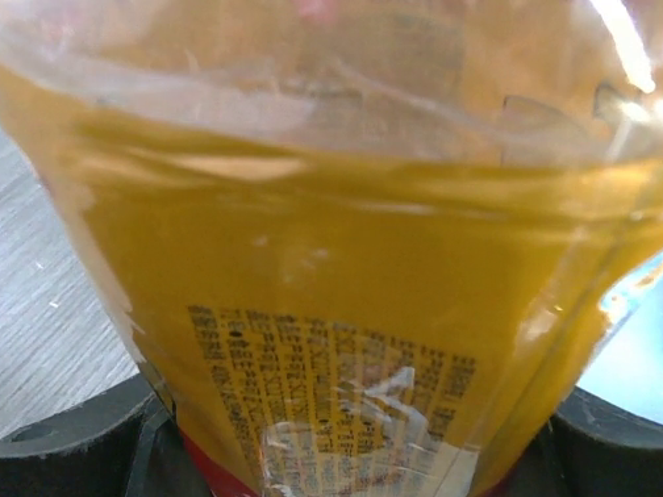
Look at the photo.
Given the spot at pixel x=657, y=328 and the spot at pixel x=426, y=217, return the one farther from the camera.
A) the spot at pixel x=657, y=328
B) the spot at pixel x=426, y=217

A

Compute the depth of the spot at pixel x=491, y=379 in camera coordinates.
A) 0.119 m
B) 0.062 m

B

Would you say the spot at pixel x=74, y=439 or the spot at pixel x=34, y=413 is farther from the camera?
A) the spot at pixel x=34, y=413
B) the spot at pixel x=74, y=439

A

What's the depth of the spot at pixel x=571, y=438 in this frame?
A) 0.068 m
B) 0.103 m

A

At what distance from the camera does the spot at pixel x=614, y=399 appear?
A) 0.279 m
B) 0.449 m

B

